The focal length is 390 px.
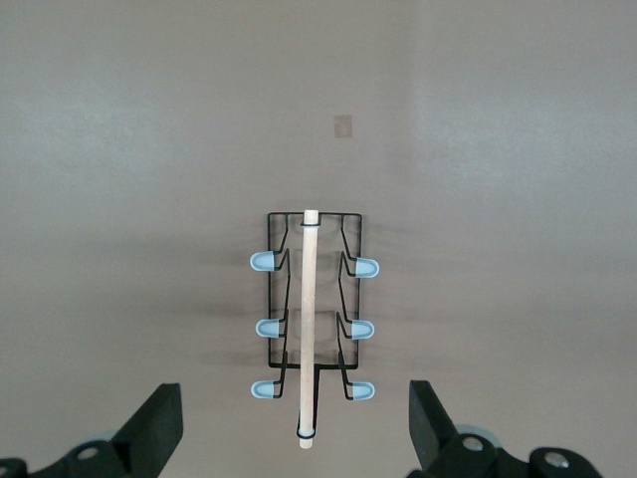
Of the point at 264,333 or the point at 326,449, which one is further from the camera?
the point at 326,449

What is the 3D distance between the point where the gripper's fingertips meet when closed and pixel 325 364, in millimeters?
428

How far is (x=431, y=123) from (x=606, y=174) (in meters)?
0.26

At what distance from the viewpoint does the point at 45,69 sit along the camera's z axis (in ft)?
1.72

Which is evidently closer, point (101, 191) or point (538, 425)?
point (101, 191)

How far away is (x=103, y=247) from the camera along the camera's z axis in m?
0.56

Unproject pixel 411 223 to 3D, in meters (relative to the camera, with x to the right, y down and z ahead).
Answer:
(0.127, -0.028, 0.545)

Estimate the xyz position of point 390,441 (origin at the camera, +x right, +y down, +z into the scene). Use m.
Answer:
(0.107, 0.306, 0.592)

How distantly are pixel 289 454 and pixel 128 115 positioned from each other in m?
0.56

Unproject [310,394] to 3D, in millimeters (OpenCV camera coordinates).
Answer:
(-12, 159, 404)

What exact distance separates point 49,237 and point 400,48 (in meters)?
0.56

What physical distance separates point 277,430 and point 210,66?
0.54 meters

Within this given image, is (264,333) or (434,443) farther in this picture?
(264,333)

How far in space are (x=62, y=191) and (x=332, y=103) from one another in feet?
1.33

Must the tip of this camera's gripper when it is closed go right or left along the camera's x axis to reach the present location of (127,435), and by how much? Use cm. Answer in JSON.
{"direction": "left", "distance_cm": 4.8}

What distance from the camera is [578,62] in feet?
1.68

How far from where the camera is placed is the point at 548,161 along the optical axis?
529 millimetres

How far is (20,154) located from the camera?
21.35 inches

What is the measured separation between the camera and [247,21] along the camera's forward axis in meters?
0.51

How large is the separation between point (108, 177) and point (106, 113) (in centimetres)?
8.9

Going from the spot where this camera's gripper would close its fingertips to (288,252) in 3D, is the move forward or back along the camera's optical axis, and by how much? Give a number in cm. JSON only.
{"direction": "forward", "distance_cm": 38.9}

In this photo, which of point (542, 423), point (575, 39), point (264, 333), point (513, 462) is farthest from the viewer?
point (542, 423)

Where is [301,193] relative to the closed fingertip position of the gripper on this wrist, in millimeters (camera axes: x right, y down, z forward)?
(-18, -132, 378)

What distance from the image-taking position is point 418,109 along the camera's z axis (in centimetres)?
52.3

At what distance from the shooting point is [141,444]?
11.8 centimetres

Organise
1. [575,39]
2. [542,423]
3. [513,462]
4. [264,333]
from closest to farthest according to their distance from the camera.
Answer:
[513,462] → [264,333] → [575,39] → [542,423]

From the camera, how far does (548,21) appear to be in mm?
504
